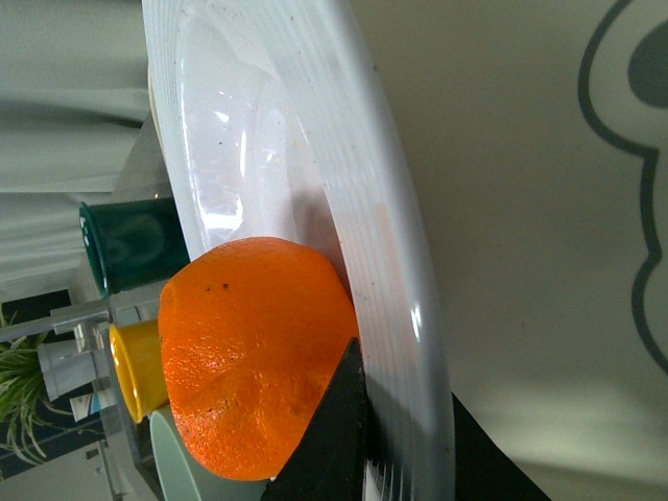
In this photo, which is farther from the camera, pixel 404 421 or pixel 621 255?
pixel 621 255

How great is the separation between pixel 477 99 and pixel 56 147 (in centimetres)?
40.8

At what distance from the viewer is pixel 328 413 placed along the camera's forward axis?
2.92 inches

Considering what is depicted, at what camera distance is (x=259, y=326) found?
113 mm

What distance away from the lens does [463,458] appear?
65 millimetres

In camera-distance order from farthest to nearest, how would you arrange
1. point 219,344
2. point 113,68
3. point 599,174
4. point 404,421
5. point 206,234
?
1. point 113,68
2. point 206,234
3. point 219,344
4. point 599,174
5. point 404,421

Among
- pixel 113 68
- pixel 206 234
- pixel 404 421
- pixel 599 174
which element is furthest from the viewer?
pixel 113 68

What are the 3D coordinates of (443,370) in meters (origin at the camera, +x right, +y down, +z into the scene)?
(0.015, 0.016, 0.059)

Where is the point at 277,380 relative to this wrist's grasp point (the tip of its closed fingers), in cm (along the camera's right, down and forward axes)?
(-2.3, 1.0, 0.7)

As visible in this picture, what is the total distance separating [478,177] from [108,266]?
0.26m

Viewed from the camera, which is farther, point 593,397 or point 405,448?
point 593,397

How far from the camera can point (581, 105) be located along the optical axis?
0.294 feet

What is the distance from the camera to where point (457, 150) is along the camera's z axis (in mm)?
119

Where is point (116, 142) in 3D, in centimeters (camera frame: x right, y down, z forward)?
(-21.8, -11.3, 41.3)

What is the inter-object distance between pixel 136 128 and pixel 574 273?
411 mm

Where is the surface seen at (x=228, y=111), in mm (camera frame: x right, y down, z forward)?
(-44, -60, 172)

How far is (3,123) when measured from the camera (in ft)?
1.00

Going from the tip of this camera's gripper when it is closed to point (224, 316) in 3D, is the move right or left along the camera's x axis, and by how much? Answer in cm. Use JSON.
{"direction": "left", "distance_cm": 3.8}

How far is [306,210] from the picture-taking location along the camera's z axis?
0.16 metres

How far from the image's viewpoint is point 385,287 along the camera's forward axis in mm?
64

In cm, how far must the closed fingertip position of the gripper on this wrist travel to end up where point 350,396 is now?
2.3

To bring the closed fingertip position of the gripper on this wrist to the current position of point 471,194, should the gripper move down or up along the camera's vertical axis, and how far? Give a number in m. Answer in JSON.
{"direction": "up", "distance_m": 0.040}

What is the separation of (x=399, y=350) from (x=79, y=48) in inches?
10.86

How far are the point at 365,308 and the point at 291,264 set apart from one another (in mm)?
57

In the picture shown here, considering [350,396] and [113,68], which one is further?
[113,68]

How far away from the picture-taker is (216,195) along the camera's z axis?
213 millimetres

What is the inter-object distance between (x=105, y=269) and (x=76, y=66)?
0.433 ft
